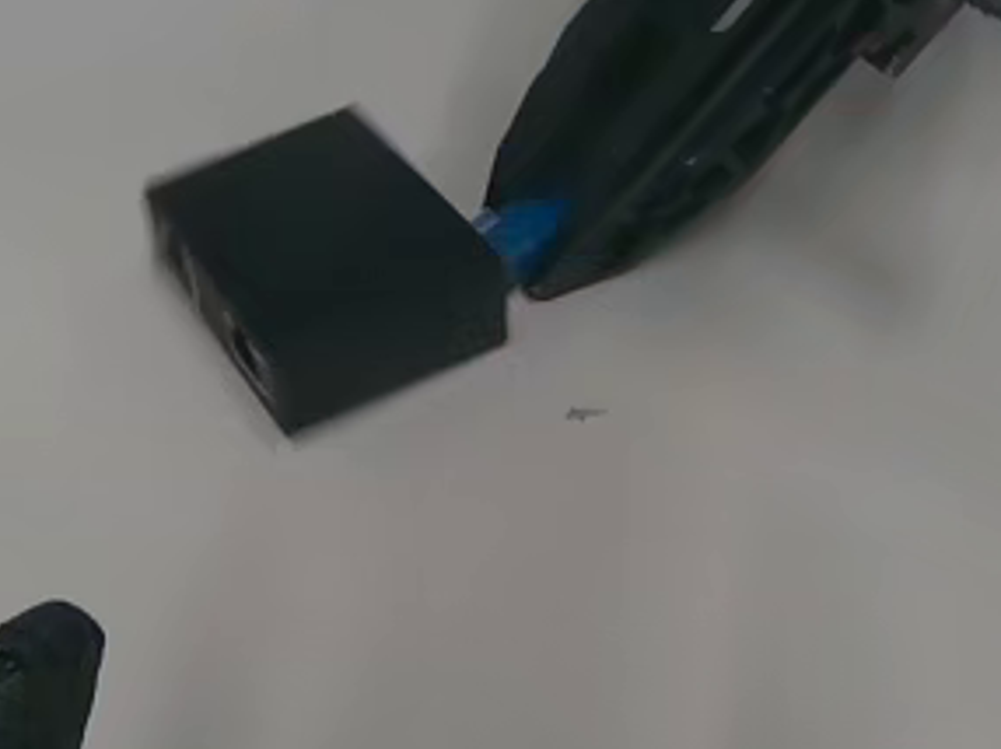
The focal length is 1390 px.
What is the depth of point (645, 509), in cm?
21.7
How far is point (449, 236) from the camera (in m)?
0.230
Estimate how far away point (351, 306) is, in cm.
22.3
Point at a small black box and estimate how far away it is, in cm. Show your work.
Position in the image: (316, 253)
Edge pixels: (205, 317), (456, 210)
Size in the image = √((456 - 205)² + (317 - 210)²) = 273 px
Real size ≈ 4.6 cm
Depth = focal length · real size / size in the image = 1390 · 4.6 / 273 = 23.4 cm
